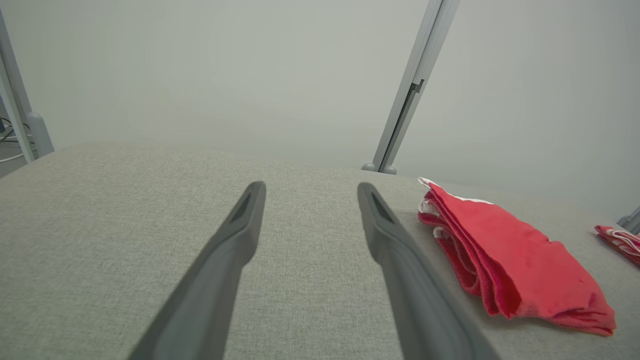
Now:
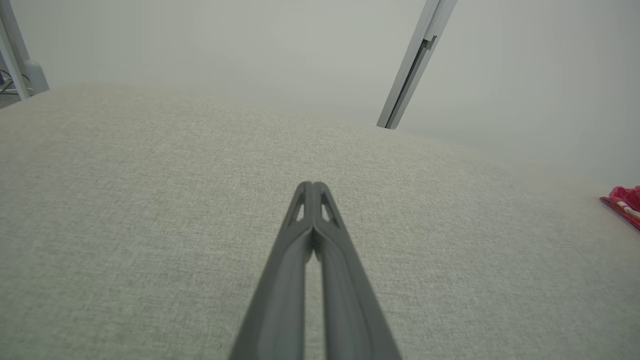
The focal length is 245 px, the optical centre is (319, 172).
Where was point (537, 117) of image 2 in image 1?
[527, 150]
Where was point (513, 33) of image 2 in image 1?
[496, 75]
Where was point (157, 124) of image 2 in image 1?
[159, 192]
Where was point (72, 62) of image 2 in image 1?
[74, 114]
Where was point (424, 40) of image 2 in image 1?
[412, 84]
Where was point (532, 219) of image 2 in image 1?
hidden
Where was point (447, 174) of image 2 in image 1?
hidden
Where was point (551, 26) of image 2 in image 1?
[531, 67]
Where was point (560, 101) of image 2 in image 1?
[548, 134]
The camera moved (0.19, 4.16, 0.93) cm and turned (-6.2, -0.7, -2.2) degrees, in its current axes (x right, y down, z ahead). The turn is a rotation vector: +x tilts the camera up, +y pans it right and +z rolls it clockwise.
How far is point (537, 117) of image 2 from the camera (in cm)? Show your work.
Same point in image 1: (527, 150)
Lens distortion: too large to triangulate
Depth ~ 71.7 cm
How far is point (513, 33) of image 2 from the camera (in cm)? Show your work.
Same point in image 1: (496, 75)
Lens distortion: too large to triangulate
Depth ~ 58.6 cm
